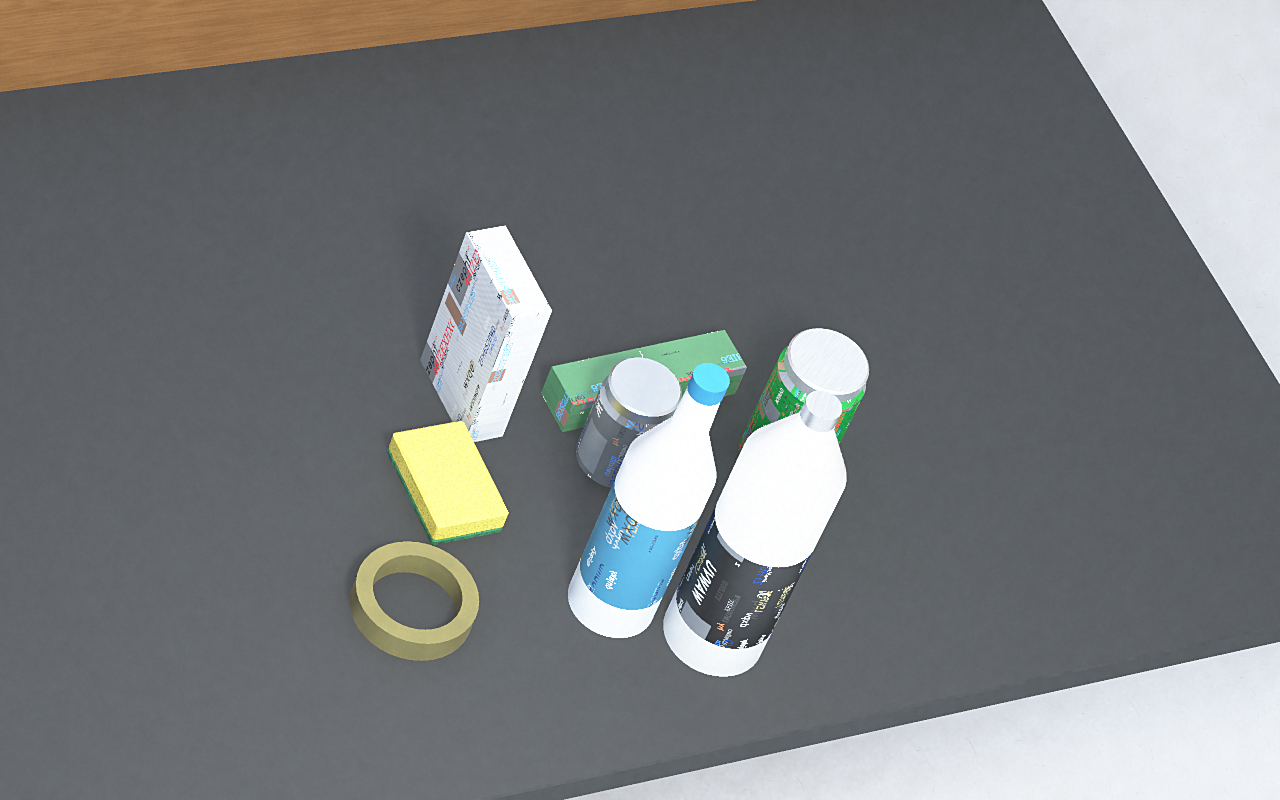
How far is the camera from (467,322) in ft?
11.024

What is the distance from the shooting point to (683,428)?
3.151 meters

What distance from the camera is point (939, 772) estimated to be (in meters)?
4.243

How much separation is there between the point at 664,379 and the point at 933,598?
0.310 metres

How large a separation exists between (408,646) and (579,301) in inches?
17.78

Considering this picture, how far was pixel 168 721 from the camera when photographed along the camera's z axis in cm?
314.4

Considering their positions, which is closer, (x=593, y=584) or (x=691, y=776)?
(x=593, y=584)

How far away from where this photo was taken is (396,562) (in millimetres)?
3288

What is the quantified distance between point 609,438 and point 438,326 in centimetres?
18.0

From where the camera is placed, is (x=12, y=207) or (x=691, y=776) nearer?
(x=12, y=207)

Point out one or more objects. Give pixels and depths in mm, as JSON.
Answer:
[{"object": "bottle", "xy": [649, 514], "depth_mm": 3198}]

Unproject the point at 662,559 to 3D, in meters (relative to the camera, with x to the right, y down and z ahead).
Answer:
(0.018, 0.131, 3.243)

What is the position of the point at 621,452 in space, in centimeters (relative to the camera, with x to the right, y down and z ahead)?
(-1.6, 4.5, 338.0)

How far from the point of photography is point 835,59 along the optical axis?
3849 mm

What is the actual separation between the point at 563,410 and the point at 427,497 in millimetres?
174

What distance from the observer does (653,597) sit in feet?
10.792

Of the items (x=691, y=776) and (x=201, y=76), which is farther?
(x=691, y=776)

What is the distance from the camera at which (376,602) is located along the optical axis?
3245 millimetres
